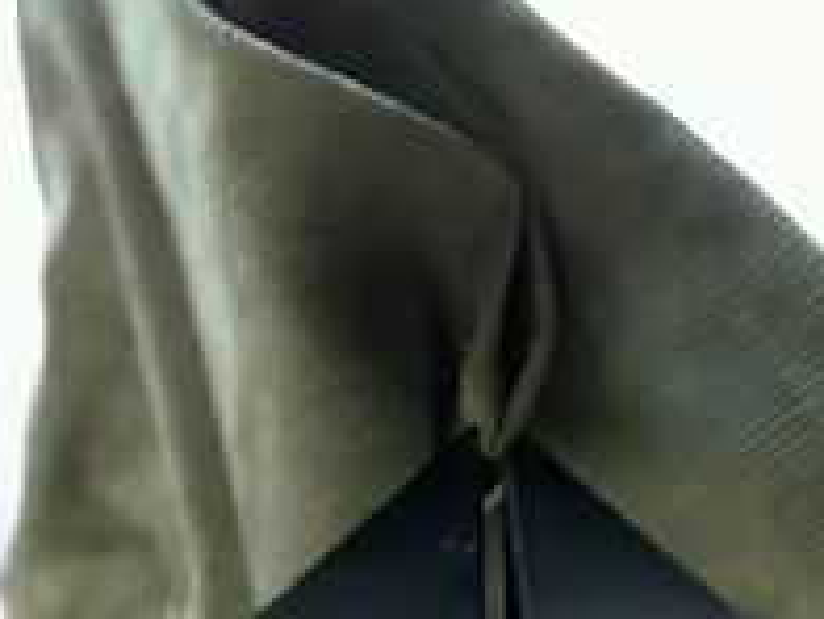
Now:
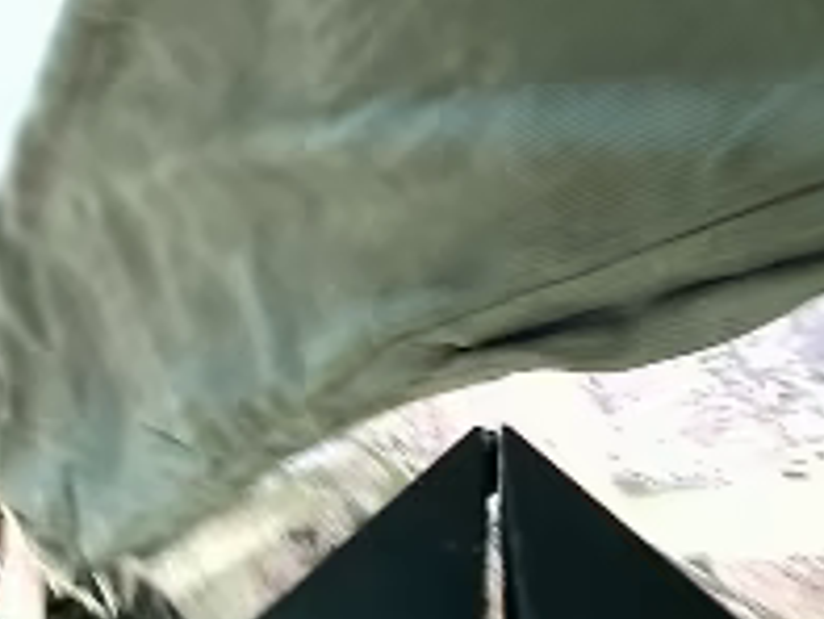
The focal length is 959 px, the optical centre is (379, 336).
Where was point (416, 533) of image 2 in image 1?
on the gripper
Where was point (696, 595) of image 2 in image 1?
on the gripper
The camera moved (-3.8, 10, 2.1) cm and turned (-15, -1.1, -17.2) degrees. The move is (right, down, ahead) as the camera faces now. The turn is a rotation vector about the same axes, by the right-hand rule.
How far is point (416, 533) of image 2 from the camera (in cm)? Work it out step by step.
In image 1: it moves with the camera, so can't triangulate
Depth ~ 12.2 cm
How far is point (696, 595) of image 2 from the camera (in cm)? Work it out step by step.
In image 1: it moves with the camera, so can't triangulate
Depth ~ 10.6 cm
